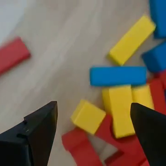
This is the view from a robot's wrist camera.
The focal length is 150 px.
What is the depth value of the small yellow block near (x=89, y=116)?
That's 0.175 m.
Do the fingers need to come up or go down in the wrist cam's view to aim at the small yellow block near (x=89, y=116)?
Down, toward the small yellow block near (x=89, y=116).
